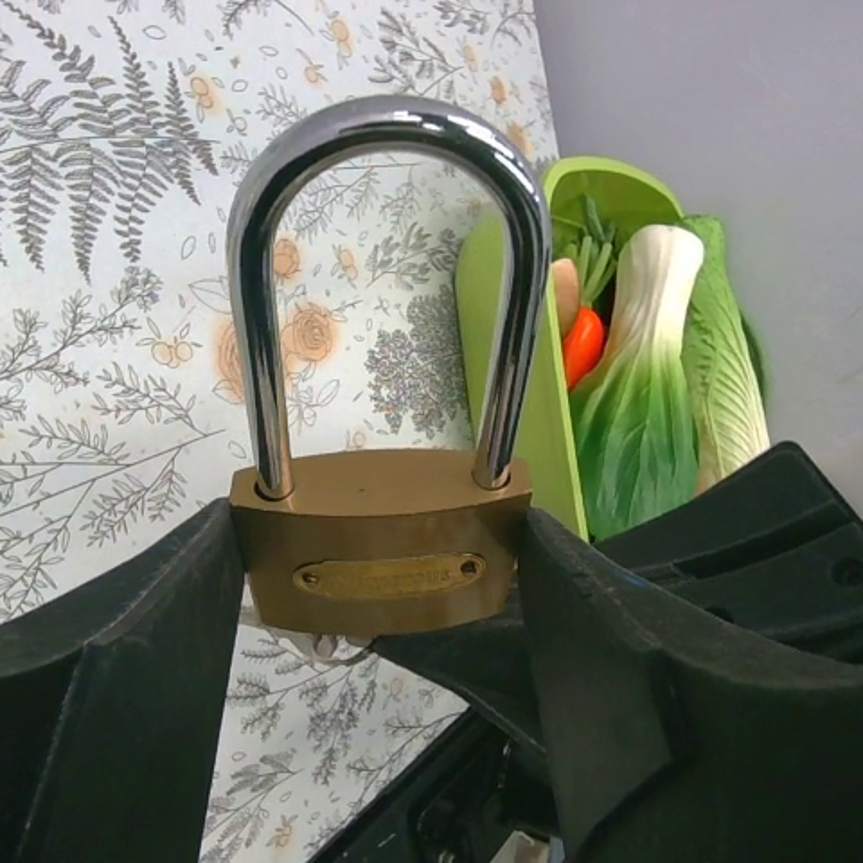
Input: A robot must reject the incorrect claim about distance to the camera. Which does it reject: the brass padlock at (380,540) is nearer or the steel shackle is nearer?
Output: the brass padlock is nearer
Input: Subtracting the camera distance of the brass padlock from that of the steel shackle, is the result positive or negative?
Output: negative
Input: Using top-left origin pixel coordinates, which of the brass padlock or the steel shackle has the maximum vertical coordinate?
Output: the brass padlock
